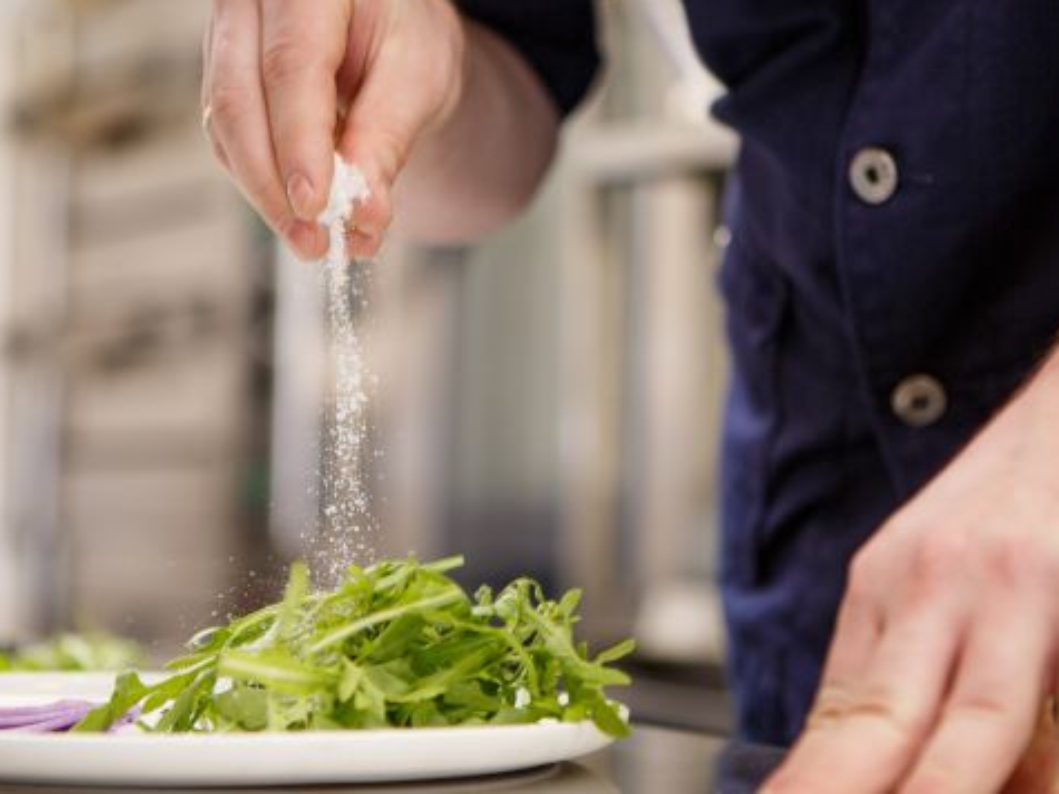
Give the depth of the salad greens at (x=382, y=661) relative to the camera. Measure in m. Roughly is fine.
approx. 0.82 metres
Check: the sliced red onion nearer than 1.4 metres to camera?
yep
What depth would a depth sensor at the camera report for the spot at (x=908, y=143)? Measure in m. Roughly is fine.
approx. 1.00 metres
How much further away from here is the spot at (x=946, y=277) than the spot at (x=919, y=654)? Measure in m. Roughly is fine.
approx. 0.33 metres
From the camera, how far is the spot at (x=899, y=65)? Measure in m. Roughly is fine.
approx. 1.01 metres
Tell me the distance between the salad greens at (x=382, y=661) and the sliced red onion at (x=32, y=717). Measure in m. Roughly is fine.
approx. 0.11 metres
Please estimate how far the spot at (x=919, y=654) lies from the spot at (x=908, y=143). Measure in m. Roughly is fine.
approx. 0.36 metres
